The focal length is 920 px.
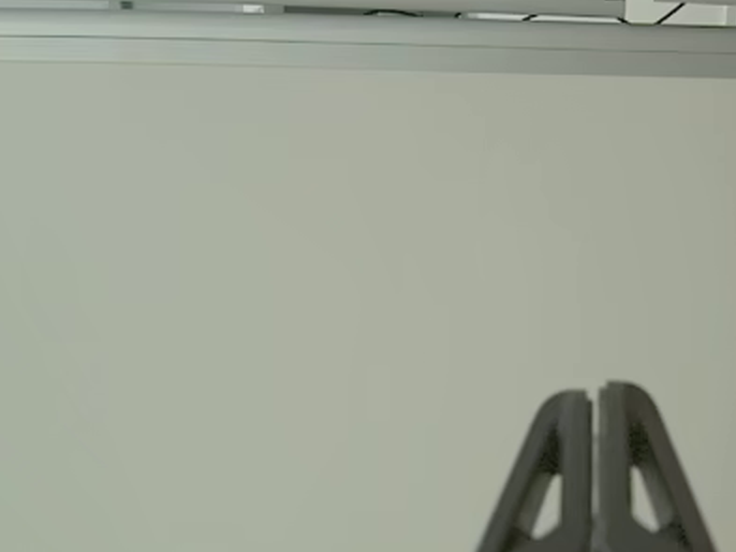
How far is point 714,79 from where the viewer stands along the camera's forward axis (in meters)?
0.661

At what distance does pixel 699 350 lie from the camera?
0.756m

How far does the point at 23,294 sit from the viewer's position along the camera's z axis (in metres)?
0.855

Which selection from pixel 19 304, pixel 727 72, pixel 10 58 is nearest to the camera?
pixel 727 72

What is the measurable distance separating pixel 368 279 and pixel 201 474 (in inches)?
10.52

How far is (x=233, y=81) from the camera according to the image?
0.739 m

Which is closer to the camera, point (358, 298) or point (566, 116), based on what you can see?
point (566, 116)

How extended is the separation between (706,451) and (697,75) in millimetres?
341

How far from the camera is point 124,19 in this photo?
2.404 feet

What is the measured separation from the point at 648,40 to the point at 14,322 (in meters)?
0.579

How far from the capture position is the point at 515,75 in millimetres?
693

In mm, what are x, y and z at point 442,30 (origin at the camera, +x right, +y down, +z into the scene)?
(55, -179, 691)

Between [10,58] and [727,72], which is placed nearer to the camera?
[727,72]

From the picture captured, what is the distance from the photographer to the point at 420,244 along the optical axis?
768 mm

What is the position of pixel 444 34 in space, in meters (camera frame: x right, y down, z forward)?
(0.057, -0.176, 0.691)

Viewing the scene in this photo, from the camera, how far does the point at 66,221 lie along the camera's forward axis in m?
0.816

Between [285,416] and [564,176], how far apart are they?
0.338 metres

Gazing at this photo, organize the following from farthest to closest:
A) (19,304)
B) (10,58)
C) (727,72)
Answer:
(19,304) → (10,58) → (727,72)

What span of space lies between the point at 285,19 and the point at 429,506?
0.454m

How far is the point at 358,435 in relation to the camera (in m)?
0.862

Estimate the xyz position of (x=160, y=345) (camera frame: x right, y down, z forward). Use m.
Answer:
(-0.173, 0.061, 0.855)

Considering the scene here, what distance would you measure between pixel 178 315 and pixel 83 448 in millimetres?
180
